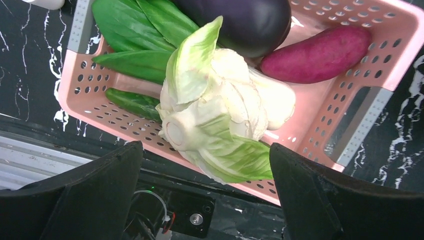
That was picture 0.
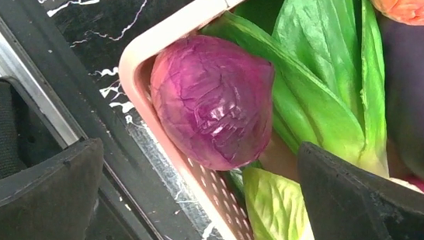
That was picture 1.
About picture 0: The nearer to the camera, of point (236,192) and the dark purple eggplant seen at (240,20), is the dark purple eggplant seen at (240,20).
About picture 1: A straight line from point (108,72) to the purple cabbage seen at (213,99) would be 0.12 m long.
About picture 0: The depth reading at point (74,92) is 0.23 m.
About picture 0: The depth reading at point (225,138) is 0.16 m.
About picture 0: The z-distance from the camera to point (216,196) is 0.33 m.
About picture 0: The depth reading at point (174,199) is 0.33 m.
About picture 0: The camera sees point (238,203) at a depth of 0.33 m.
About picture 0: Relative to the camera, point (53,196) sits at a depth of 0.07 m.
